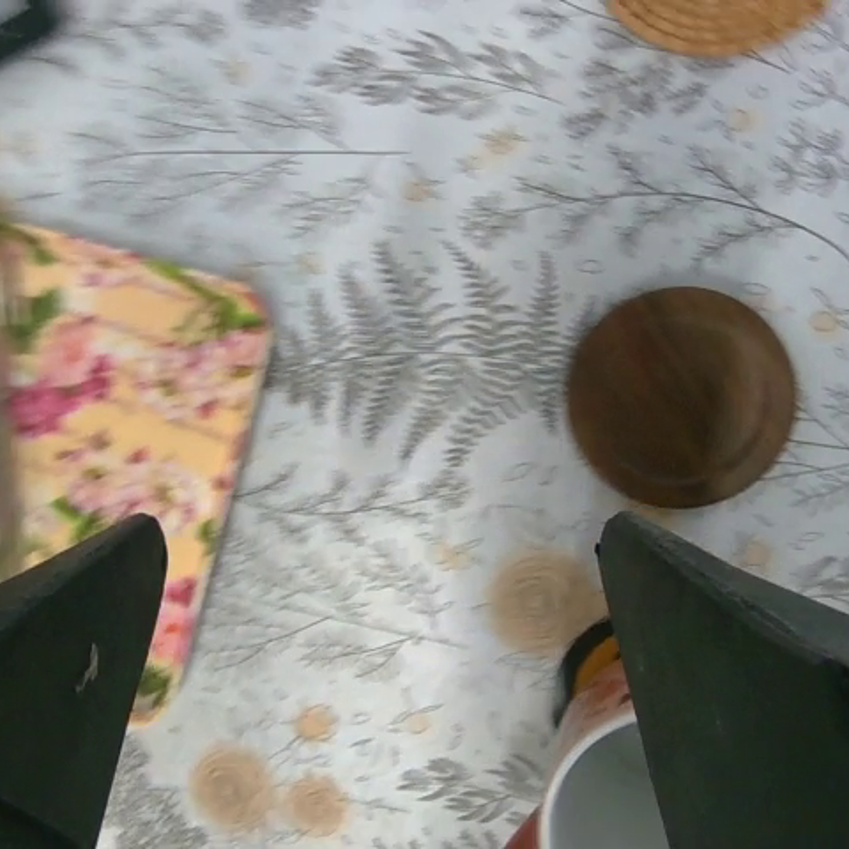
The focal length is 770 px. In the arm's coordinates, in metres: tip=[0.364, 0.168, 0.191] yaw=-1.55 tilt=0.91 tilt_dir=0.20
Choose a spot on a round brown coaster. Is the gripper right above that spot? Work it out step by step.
Round brown coaster: at (683, 375)
Where the gripper would land: (485, 480)
Offset right in the image ≈ 0.081 m
Offset up in the image ≈ 0.043 m
Image right, in the arm's axes = (cos(yaw), sin(yaw)) = (cos(-1.55), sin(-1.55)) = (0.021, -1.000)
Image up, in the arm's axes = (-sin(yaw), cos(yaw)) = (1.000, 0.021)
Move = offset right × image right + offset up × image up = 0.081 × (0.021, -1.000) + 0.043 × (1.000, 0.021) = (0.045, -0.080) m
Goal = tip + move = (0.364, 0.168) + (0.045, -0.080) = (0.409, 0.088) m
Distance to move = √(0.045² + (-0.080)²) = 0.092 m
Lined up (within 0.02 m)? 0.092 ≥ 0.02, so no
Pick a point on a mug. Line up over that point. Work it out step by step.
Mug: at (600, 809)
Where the gripper would land: (485, 480)
Offset right in the image ≈ 0.046 m
Offset up in the image ≈ -0.103 m
Image right, in the arm's axes = (cos(yaw), sin(yaw)) = (cos(-1.55), sin(-1.55)) = (0.021, -1.000)
Image up, in the arm's axes = (-sin(yaw), cos(yaw)) = (1.000, 0.021)
Move = offset right × image right + offset up × image up = 0.046 × (0.021, -1.000) + (-0.103) × (1.000, 0.021) = (-0.102, -0.048) m
Goal = tip + move = (0.364, 0.168) + (-0.102, -0.048) = (0.262, 0.120) m
Distance to move = √((-0.102)² + (-0.048)²) = 0.113 m
Lined up before moving (within 0.02 m)? 0.113 ≥ 0.02, so no
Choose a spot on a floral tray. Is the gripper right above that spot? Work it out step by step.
Floral tray: at (142, 335)
Where the gripper would land: (485, 480)
Offset right in the image ≈ -0.163 m
Offset up in the image ≈ 0.069 m
Image right, in the arm's axes = (cos(yaw), sin(yaw)) = (cos(-1.55), sin(-1.55)) = (0.021, -1.000)
Image up, in the arm's axes = (-sin(yaw), cos(yaw)) = (1.000, 0.021)
Move = offset right × image right + offset up × image up = -0.163 × (0.021, -1.000) + 0.069 × (1.000, 0.021) = (0.066, 0.164) m
Goal = tip + move = (0.364, 0.168) + (0.066, 0.164) = (0.430, 0.332) m
Distance to move = √(0.066² + 0.164²) = 0.177 m
Lined up (within 0.02 m)? 0.177 ≥ 0.02, so no
